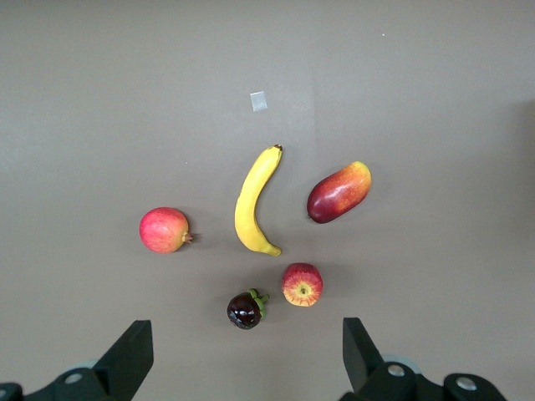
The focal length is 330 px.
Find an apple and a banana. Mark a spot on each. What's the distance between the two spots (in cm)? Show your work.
Apple: at (301, 285), depth ~ 51.6 cm
Banana: at (252, 203), depth ~ 54.0 cm
Gap in the image plane ~ 15.2 cm
Depth gap = 54.0 - 51.6 = 2.4 cm
Total distance = sqrt(gap in the image plane**2 + depth gap**2) = sqrt(15.2**2 + 2.4**2) = 15.4 cm
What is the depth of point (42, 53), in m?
0.543
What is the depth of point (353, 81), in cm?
52.9
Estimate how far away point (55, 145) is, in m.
0.565
